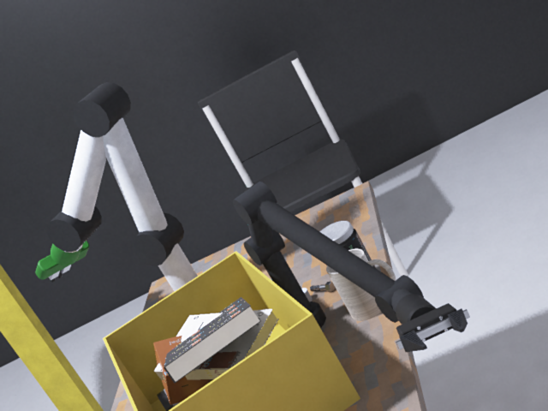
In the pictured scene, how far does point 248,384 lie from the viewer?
1.291 metres

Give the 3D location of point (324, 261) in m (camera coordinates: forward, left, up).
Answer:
(1.401, -0.081, -0.091)

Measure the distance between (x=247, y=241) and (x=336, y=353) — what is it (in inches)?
9.91

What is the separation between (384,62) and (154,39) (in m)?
1.043

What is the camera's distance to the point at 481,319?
8.800ft

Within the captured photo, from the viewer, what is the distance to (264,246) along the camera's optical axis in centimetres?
154.4

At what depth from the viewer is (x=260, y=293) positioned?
1673 mm

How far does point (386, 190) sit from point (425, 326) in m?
2.757

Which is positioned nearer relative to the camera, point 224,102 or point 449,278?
point 449,278

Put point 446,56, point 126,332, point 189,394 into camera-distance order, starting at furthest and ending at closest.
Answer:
point 446,56 > point 126,332 > point 189,394

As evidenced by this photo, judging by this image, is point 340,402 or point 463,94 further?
point 463,94

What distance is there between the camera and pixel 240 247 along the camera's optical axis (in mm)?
2160

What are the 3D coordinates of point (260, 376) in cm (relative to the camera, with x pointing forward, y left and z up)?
(129.5, 2.0, -25.6)

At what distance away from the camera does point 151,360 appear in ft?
5.427

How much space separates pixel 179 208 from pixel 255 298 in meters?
2.460

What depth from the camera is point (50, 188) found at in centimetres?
404.8

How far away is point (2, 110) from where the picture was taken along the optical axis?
3907mm
